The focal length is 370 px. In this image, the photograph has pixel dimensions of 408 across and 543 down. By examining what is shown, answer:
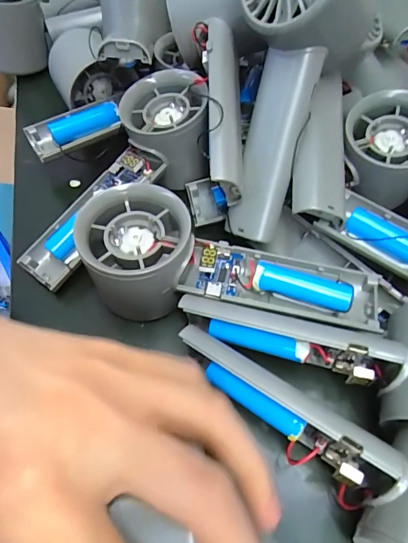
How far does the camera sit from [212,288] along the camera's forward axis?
193 mm

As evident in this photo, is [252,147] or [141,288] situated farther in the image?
[252,147]

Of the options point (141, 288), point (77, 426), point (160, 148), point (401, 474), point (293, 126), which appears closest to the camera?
point (77, 426)

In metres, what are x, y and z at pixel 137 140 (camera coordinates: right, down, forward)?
(-0.041, -0.081, 0.228)

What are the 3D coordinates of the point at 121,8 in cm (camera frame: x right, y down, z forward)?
(-6.9, -22.2, 31.1)

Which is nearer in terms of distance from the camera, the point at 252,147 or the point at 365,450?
the point at 365,450

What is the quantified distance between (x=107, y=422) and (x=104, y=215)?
11.6cm

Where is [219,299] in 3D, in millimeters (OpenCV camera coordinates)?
(8, 14, 190)

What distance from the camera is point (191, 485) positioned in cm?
10.3

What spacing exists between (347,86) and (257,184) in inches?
4.66

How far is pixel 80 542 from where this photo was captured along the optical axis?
9.6cm

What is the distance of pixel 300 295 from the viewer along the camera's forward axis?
0.19 m

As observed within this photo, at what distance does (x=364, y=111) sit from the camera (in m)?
0.23

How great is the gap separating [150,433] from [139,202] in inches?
4.95

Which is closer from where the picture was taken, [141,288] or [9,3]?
[141,288]

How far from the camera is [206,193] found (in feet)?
0.83

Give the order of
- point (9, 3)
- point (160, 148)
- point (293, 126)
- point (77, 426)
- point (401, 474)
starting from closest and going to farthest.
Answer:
point (77, 426), point (401, 474), point (293, 126), point (160, 148), point (9, 3)

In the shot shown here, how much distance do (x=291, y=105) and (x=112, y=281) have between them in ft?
0.45

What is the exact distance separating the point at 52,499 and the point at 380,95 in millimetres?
259

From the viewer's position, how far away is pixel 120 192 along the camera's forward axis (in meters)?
0.20

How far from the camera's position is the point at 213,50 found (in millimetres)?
215

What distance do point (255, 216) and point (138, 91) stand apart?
117 millimetres

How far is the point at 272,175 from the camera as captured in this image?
0.21m
